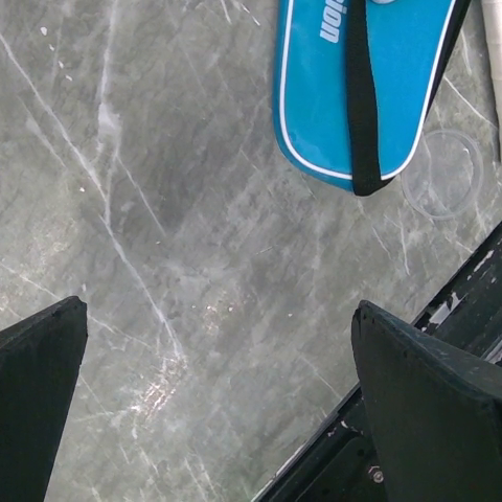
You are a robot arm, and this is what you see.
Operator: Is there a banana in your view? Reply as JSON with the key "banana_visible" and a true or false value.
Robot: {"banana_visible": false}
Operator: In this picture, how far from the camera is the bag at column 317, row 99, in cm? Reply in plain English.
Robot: Along the camera's viewing axis, the bag at column 317, row 99 is 29.0 cm out.
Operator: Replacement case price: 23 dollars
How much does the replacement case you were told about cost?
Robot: The replacement case costs 23 dollars.
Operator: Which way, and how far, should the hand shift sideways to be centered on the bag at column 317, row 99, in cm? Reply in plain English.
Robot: The left/right gap between the gripper fingers and the bag at column 317, row 99 measures 5.6 cm right.
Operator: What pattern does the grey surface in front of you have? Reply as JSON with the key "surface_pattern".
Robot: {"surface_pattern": "marble-like with white veins"}
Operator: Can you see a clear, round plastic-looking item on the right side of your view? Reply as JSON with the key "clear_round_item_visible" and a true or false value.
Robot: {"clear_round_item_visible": true}
